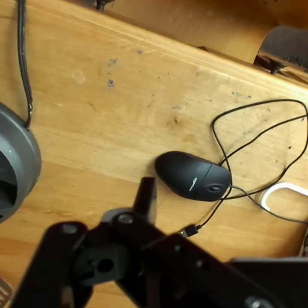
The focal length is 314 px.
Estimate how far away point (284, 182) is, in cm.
47.1
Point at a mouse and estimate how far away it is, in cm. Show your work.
Location: (190, 175)
Endpoints: (154, 163), (226, 190)
Size in the image = √((226 − 154)² + (190 − 163)²) = 77 px
Real size ≈ 10.5 cm
Distance from the camera = focal length × real size ÷ size in the image = 314 × 10.5 ÷ 77 = 42.8 cm
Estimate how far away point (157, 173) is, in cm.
42.5
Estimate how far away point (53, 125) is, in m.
0.381
